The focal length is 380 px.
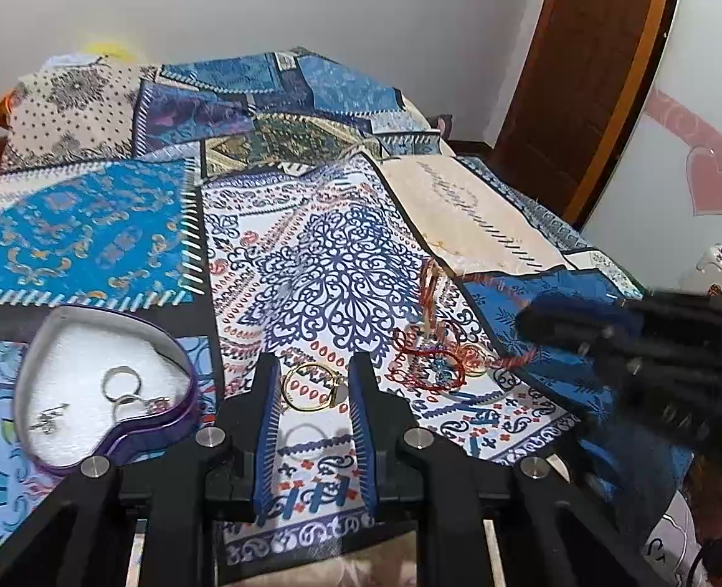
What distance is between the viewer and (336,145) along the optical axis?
49.4 centimetres

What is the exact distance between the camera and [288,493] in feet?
0.432

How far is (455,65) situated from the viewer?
1.704 meters

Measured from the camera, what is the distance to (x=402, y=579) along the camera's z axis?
0.360 ft

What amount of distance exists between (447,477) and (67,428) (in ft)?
0.550

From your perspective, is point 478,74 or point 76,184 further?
point 478,74

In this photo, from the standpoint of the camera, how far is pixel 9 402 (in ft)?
0.475

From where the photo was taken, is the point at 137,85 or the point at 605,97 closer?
the point at 137,85

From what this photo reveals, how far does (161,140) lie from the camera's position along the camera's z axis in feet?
1.630

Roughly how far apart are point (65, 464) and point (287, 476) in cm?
10.0

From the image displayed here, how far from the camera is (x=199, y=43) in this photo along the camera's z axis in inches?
43.31

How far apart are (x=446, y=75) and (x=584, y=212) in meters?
1.069

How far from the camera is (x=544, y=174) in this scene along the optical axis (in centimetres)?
183.2

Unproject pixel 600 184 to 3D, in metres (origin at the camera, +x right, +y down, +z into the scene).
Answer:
(0.832, -0.349, 1.086)

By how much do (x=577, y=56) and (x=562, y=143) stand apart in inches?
18.96

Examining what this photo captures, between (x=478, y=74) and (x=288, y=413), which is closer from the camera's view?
(x=288, y=413)

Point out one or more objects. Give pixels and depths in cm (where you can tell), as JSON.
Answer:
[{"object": "patchwork bedspread", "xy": [316, 267], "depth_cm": 23.3}, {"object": "braided bracelet", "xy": [431, 298]}, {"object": "thin gold hoop", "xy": [309, 394]}, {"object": "brown door", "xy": [596, 23], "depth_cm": 125.9}, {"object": "heart-shaped purple tin", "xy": [35, 366], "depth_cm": 14.6}]

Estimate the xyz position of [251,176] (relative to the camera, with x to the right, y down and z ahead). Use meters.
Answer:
(-0.102, -0.110, 0.338)
